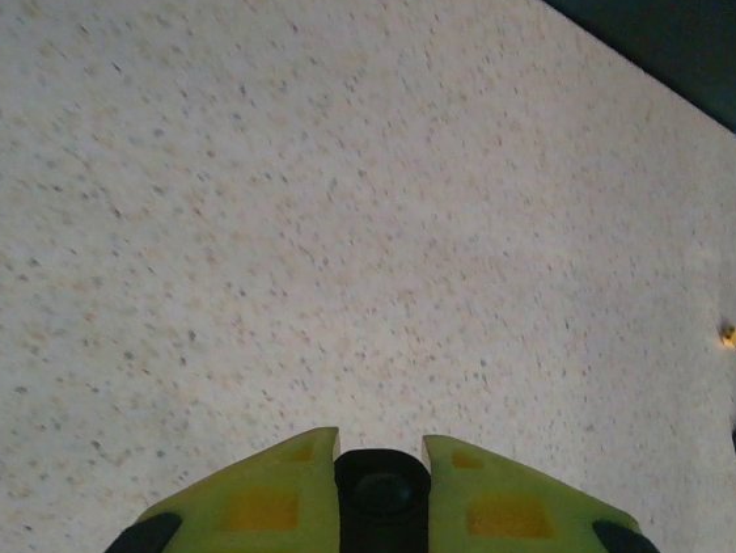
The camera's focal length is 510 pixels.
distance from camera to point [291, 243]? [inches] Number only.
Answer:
10.0
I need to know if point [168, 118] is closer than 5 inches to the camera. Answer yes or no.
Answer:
no
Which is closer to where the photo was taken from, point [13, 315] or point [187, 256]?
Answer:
point [13, 315]
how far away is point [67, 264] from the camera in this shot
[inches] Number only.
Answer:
8.2
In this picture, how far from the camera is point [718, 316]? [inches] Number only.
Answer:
17.1
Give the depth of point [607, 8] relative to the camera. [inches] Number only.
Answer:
13.8
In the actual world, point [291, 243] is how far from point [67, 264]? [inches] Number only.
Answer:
3.8
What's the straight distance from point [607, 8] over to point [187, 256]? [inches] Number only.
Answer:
12.9
